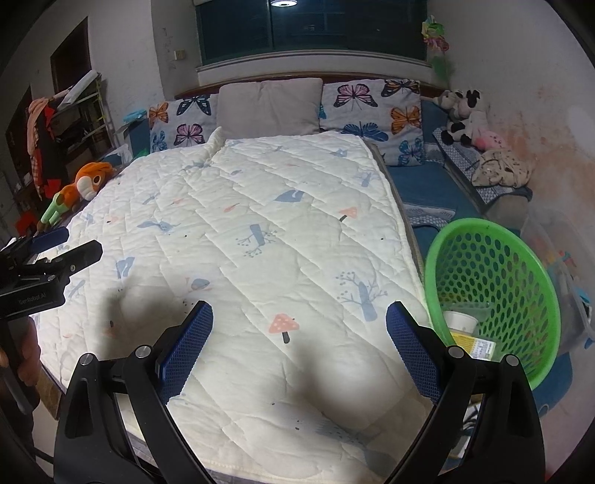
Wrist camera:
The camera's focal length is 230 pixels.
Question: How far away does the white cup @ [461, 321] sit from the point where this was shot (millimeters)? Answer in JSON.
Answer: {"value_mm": 306}

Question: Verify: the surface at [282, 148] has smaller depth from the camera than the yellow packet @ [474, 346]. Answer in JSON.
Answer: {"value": false}

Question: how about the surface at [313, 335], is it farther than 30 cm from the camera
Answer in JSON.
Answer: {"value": false}

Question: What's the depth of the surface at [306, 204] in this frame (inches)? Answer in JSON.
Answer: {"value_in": 13.5}

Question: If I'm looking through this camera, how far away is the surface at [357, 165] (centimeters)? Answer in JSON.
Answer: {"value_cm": 43.2}

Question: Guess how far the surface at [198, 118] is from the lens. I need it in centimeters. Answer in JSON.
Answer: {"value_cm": 109.2}

